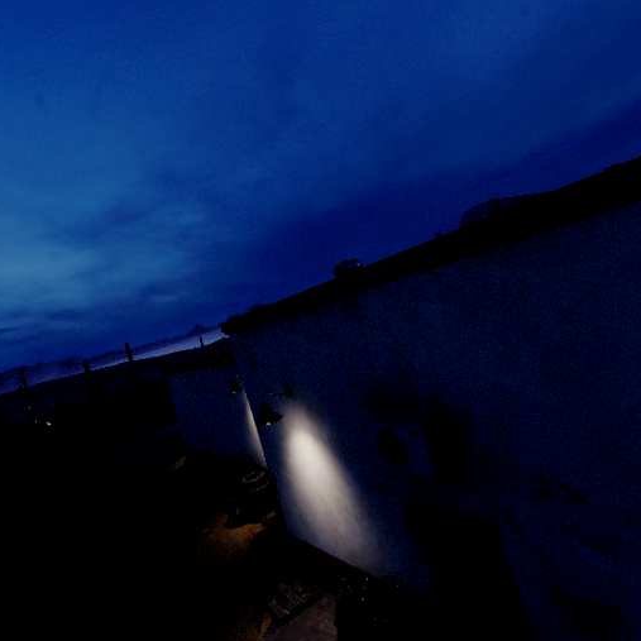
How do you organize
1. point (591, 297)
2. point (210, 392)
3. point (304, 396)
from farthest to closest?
point (210, 392) → point (304, 396) → point (591, 297)

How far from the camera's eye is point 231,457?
1376 cm

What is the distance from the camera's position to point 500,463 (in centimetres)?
406

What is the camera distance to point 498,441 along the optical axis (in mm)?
4005

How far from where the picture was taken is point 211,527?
1099cm

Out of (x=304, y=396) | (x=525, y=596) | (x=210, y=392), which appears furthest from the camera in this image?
(x=210, y=392)

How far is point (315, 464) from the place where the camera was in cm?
665

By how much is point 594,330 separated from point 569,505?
5.17ft

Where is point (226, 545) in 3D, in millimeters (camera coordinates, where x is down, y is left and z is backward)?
(5362, 2252, -9786)

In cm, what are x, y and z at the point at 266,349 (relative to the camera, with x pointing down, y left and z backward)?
(50, 95, -698)

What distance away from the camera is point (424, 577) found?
5307mm

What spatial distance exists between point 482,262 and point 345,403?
9.24ft

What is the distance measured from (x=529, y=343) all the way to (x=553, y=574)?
219 cm

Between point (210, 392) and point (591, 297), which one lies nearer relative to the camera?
point (591, 297)

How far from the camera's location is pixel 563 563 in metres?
3.83

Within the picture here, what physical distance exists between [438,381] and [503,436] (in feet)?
2.55

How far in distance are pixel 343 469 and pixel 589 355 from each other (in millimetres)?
3856

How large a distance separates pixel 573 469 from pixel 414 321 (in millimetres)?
1850

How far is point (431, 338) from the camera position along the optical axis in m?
4.28

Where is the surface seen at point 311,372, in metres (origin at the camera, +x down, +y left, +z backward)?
(0.77, 0.14, -6.10)

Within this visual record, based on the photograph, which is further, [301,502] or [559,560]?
[301,502]

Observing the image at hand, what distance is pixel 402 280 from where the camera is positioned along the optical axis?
4376 mm

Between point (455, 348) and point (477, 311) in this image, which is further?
point (455, 348)
